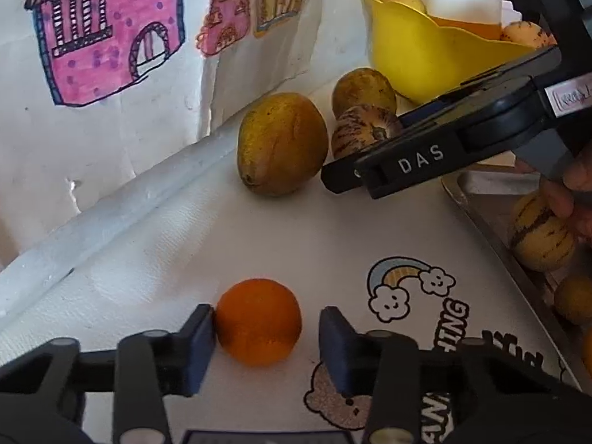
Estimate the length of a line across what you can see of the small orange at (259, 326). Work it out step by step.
Physical size: about 3.3 cm
Edge pixels: (253, 278), (264, 367)
Size in pixels = sqrt((264 - 253)^2 + (367 - 278)^2) = 90 px
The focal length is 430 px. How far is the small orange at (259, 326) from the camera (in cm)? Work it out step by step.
Depth = focal length * physical size / size in pixels = 430 * 3.3 / 90 = 15.8 cm
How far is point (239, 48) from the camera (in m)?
0.23
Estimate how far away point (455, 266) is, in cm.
22.2
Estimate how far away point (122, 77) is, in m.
0.16
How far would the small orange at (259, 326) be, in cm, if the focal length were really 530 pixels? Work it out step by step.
Depth = focal length * physical size / size in pixels = 530 * 3.3 / 90 = 19.4 cm
